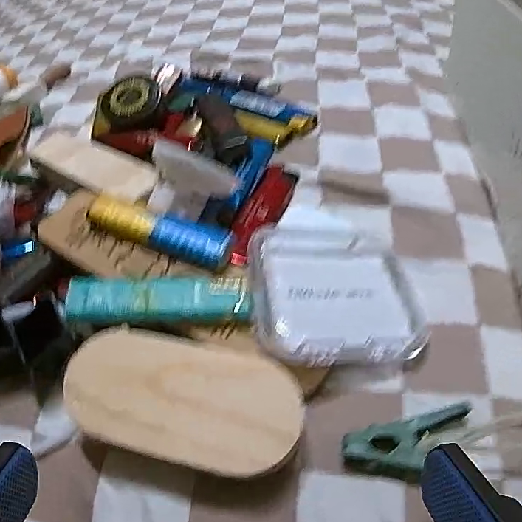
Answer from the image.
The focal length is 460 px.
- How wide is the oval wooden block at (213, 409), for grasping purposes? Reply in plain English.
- Just about 1.7 inches.
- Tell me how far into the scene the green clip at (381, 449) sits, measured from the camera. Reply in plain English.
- Estimated at 6.2 inches.
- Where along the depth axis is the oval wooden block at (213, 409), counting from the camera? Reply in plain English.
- Close to 6.1 inches.
